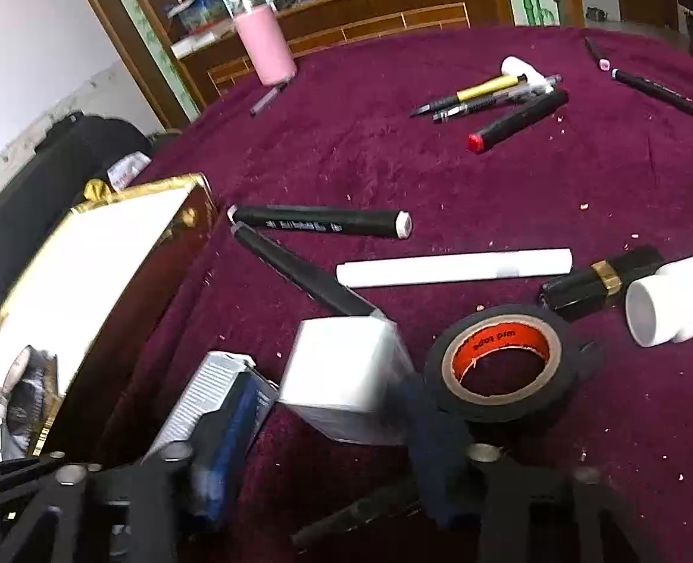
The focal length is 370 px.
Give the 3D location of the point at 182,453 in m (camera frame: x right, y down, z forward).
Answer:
(-0.038, 0.040, 0.072)

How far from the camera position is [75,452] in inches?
6.27

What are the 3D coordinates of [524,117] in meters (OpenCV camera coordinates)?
(0.151, -0.137, 0.259)

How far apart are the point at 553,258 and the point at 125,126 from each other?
5.262 ft

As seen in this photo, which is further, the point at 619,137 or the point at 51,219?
the point at 51,219

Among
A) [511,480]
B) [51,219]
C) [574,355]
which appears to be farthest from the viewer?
[51,219]

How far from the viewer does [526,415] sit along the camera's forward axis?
10.3 cm

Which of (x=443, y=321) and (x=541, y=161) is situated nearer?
(x=443, y=321)

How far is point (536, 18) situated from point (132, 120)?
175.9 cm

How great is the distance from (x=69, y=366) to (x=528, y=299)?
30.5cm

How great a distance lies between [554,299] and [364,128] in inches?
9.99

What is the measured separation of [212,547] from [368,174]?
0.862 ft

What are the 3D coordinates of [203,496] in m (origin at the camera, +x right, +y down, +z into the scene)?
(-0.030, 0.046, 0.064)

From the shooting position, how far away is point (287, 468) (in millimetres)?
145

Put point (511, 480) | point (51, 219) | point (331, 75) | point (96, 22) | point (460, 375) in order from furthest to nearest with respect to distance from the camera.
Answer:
1. point (96, 22)
2. point (51, 219)
3. point (331, 75)
4. point (460, 375)
5. point (511, 480)

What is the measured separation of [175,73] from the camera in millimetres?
1347

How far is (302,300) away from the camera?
0.209 metres

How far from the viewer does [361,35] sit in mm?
975

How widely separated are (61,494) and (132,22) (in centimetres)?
184.4

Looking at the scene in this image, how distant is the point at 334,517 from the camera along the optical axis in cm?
11.6

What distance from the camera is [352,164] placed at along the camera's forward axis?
291mm

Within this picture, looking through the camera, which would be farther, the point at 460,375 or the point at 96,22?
the point at 96,22

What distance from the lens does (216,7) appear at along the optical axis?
0.984 meters
